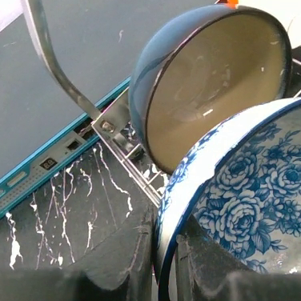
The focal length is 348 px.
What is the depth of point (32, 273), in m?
0.034
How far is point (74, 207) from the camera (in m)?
0.378
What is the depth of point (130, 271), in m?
0.075
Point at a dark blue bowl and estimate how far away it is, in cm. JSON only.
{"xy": [213, 76], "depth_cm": 25.1}
